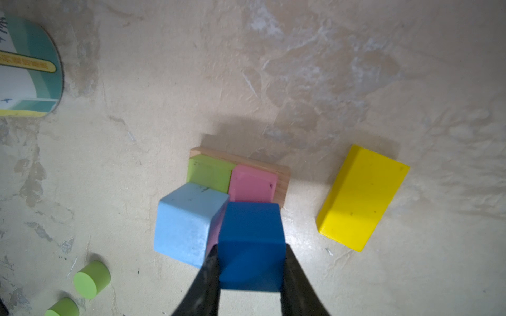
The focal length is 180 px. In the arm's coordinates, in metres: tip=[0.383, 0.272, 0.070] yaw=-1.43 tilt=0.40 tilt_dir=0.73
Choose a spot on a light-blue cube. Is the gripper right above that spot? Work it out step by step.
Light-blue cube: pixel (189, 222)
Where the gripper would land: (248, 257)
Error right in the image ≈ -0.028 m
Error up in the image ≈ 0.020 m
Image right, in the arm's axes = (cos(yaw), sin(yaw)) = (cos(-1.43), sin(-1.43)) = (0.140, -0.990)
Image up, in the arm's axes = (-sin(yaw), cos(yaw)) = (0.990, 0.140)
Move = error right * image right + error up * image up = -0.028 * (0.140, -0.990) + 0.020 * (0.990, 0.140) = (0.016, 0.031) m
Goal = tip + move = (0.383, 0.272) + (0.016, 0.031) = (0.399, 0.303) m
Length of the move = sqrt(0.016^2 + 0.031^2) = 0.035 m
Lined up (within 0.02 m)? 0.035 >= 0.02, so no
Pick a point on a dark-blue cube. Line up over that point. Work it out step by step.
Dark-blue cube: pixel (250, 240)
Where the gripper would land: (248, 257)
Error right in the image ≈ 0.005 m
Error up in the image ≈ 0.018 m
Image right, in the arm's axes = (cos(yaw), sin(yaw)) = (cos(-1.43), sin(-1.43)) = (0.140, -0.990)
Image up, in the arm's axes = (-sin(yaw), cos(yaw)) = (0.990, 0.140)
Move = error right * image right + error up * image up = 0.005 * (0.140, -0.990) + 0.018 * (0.990, 0.140) = (0.019, -0.002) m
Goal = tip + move = (0.383, 0.272) + (0.019, -0.002) = (0.402, 0.270) m
Length of the move = sqrt(0.019^2 + (-0.002)^2) = 0.019 m
Lined up to begin with (within 0.02 m)? 0.019 < 0.02, so yes
